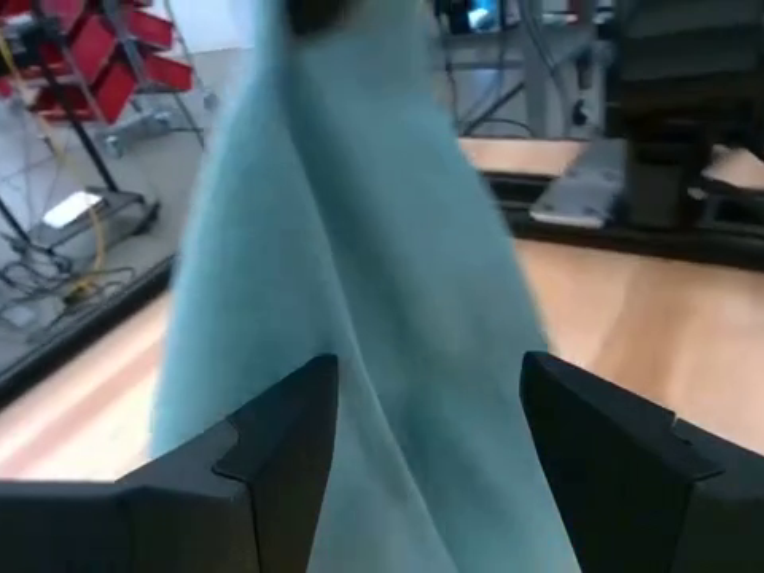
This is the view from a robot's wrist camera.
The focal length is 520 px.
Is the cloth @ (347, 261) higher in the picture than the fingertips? Yes.
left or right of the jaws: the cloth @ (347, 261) My answer: left.
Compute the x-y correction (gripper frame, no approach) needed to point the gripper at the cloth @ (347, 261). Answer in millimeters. It's 19 mm left and 21 mm up.
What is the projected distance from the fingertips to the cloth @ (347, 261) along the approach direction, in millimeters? 17 mm forward.
